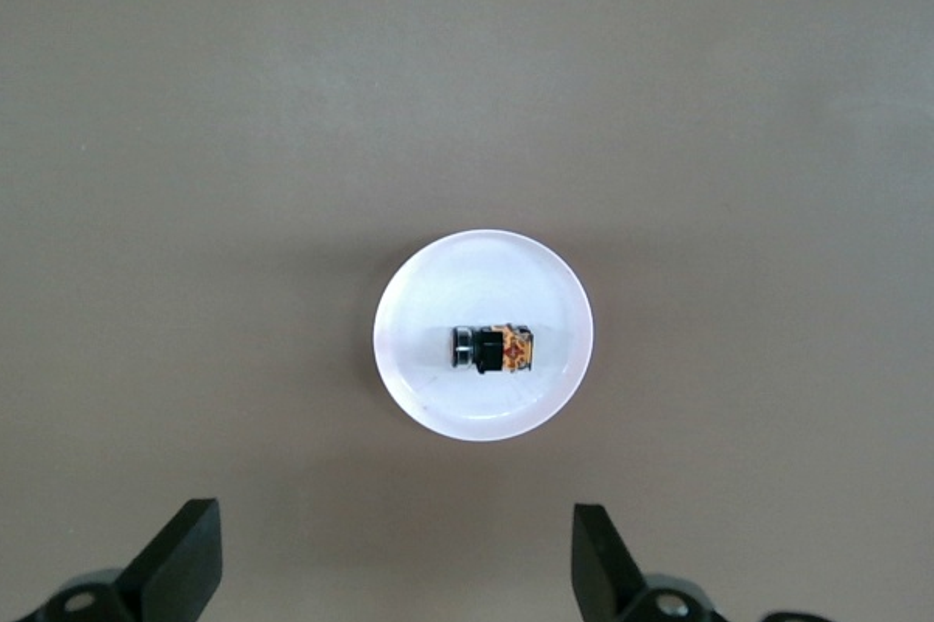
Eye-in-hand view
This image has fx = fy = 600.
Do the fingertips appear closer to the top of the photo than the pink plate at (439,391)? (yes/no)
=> No.
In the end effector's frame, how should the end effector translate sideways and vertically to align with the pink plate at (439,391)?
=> Go 1.3 cm to the right and 6.3 cm down.
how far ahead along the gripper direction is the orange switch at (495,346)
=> The orange switch at (495,346): 33.1 cm.
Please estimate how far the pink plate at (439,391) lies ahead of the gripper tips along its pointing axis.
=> Still 36.2 cm.
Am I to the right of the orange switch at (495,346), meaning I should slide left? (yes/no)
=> no
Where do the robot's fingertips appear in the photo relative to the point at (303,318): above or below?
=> In the photo, the robot's fingertips are below the point at (303,318).
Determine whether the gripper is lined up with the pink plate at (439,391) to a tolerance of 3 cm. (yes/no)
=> no
